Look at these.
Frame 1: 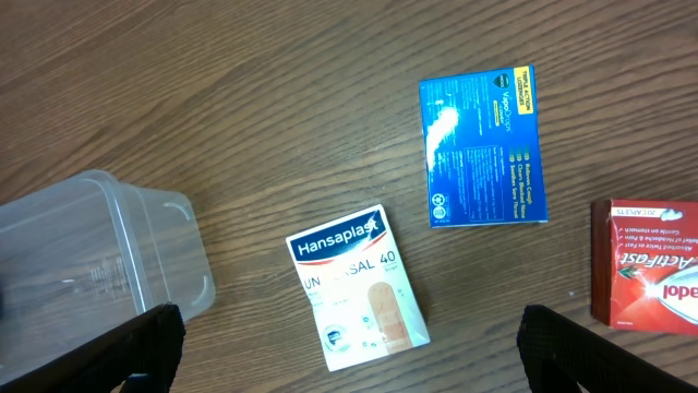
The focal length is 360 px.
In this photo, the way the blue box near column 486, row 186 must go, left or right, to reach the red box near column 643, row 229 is right.
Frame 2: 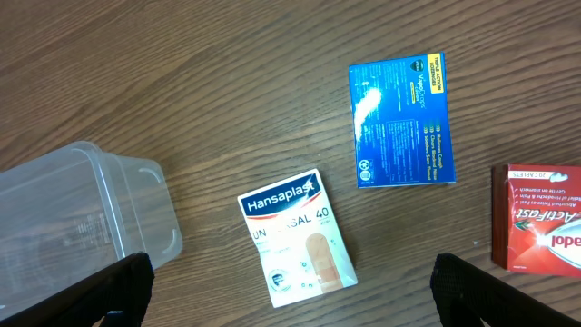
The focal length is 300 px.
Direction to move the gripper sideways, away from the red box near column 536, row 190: left.
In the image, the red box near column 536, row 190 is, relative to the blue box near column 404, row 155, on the right.
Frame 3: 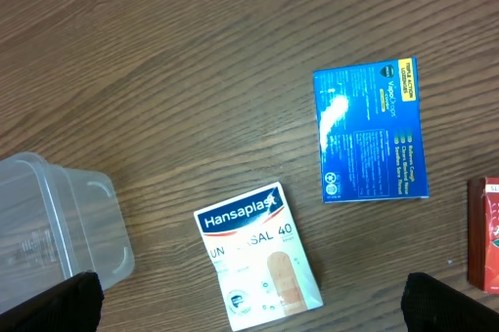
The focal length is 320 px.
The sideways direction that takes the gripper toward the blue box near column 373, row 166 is right.
